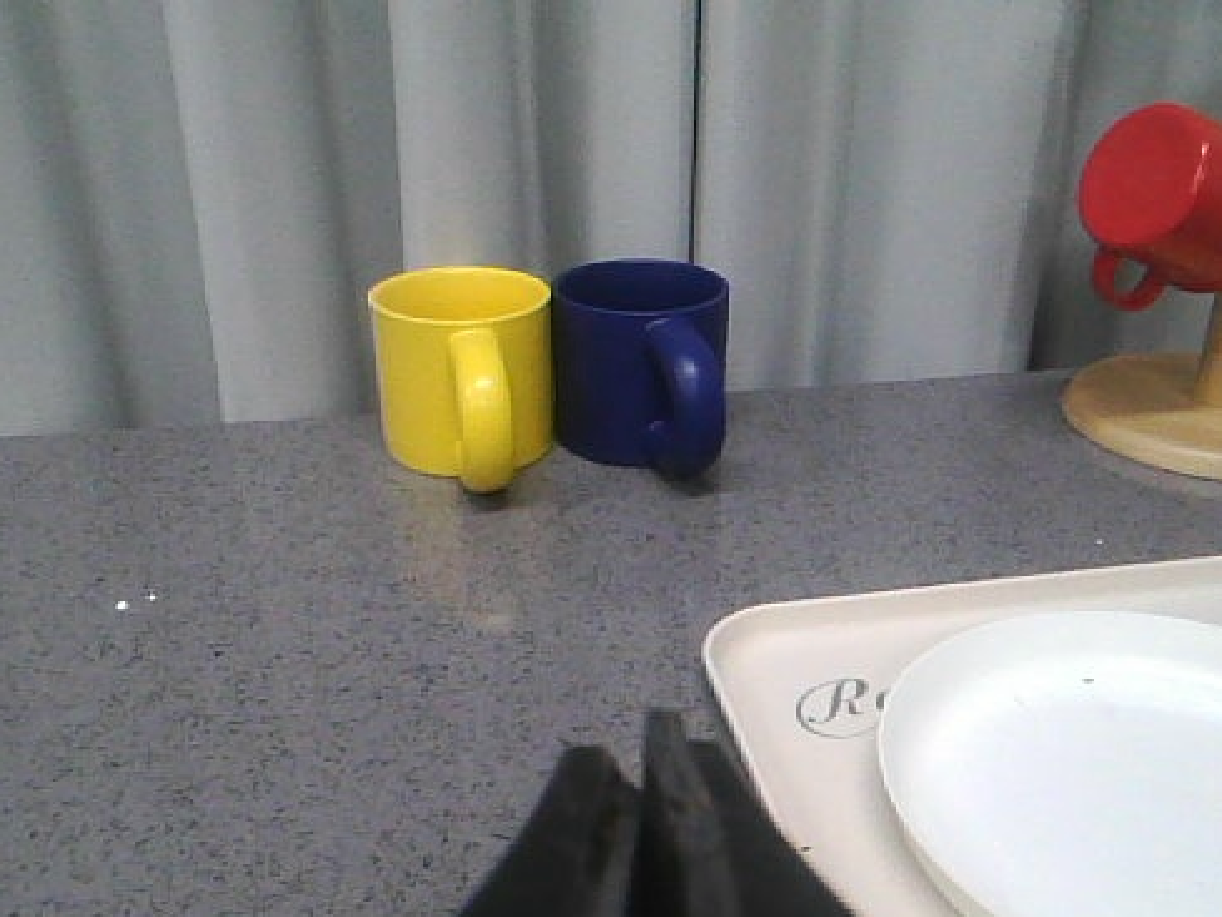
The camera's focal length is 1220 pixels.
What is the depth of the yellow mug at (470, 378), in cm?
59.2
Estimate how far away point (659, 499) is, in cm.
58.2
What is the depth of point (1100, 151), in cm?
56.1
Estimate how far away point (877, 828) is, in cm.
38.3
